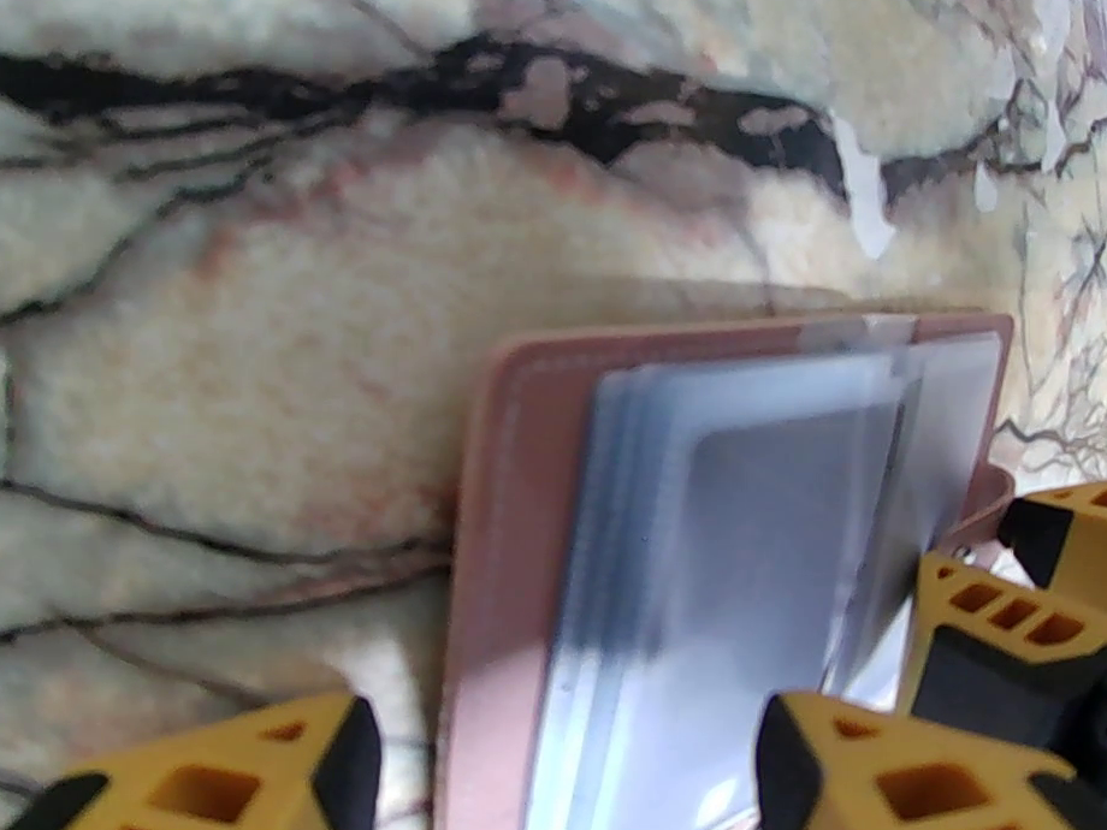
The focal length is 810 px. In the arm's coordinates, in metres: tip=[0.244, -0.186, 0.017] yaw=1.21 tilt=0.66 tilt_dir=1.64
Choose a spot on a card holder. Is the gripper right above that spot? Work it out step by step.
Card holder: pixel (496, 488)
Where the gripper would land: (503, 681)
Error right in the image ≈ -0.001 m
Error up in the image ≈ 0.028 m
Image right, in the arm's axes = (cos(yaw), sin(yaw)) = (cos(1.21), sin(1.21)) = (0.353, 0.936)
Image up, in the arm's axes = (-sin(yaw), cos(yaw)) = (-0.936, 0.353)
Move = error right * image right + error up * image up = -0.001 * (0.353, 0.936) + 0.028 * (-0.936, 0.353) = (-0.027, 0.009) m
New position = tip + move = (0.244, -0.186) + (-0.027, 0.009) = (0.217, -0.177) m
Distance to move = sqrt((-0.027)^2 + 0.009^2) = 0.028 m
Lined up (within 0.02 m)? 0.028 >= 0.02, so no
